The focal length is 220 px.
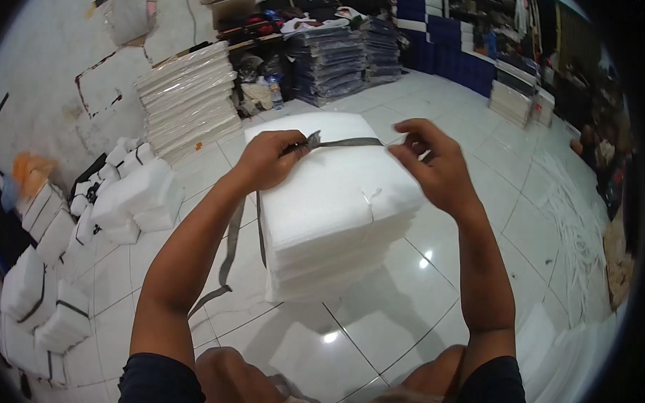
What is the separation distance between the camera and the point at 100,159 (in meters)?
1.276

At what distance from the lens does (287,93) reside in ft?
5.881

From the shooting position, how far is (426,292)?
69.3 centimetres

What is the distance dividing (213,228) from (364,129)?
331 millimetres

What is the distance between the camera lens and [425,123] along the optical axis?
0.753 ft

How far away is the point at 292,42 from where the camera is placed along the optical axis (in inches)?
63.36

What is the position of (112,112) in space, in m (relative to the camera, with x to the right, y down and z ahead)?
(-2.074, -0.926, 1.323)

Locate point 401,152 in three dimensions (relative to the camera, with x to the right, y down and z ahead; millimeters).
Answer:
(98, -60, 258)

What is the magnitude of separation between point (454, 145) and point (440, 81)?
102.74 inches

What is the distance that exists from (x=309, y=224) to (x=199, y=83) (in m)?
1.432

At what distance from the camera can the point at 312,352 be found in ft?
1.889

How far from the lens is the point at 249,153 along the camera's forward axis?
11.67 inches

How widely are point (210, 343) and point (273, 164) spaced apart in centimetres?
73.1

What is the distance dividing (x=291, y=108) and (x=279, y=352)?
169.0cm

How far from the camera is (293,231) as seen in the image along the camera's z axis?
279 millimetres

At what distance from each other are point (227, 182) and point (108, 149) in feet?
7.853

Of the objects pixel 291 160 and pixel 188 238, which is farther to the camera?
pixel 291 160

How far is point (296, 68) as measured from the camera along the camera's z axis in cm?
164.9

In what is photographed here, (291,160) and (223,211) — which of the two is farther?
(291,160)

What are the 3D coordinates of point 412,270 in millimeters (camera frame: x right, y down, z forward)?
(341, 254, 753)
